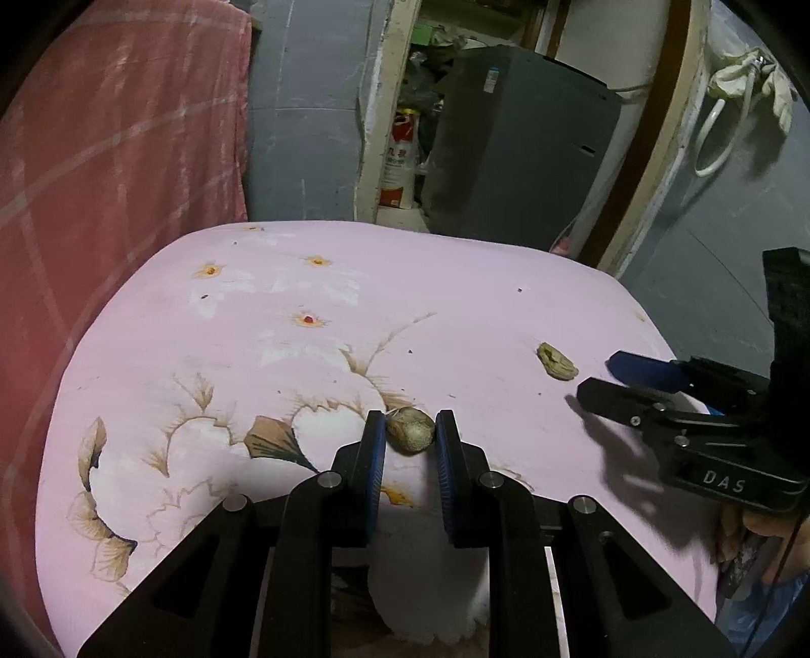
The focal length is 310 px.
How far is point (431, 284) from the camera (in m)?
0.197
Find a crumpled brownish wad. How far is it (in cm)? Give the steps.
Position in the image: (411, 429)
Opposite edges: (410, 406), (410, 455)
Apparent size = 455 − 406 = 49 px
Actual size ≈ 1.9 cm
Distance = focal length × actual size / apparent size = 310 × 1.9 / 49 = 12.0 cm
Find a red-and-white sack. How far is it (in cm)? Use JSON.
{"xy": [400, 162], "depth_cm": 127.9}
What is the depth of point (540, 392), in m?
0.154
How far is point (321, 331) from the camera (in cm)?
15.1
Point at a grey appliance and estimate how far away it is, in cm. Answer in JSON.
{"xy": [522, 142], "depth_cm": 78.7}
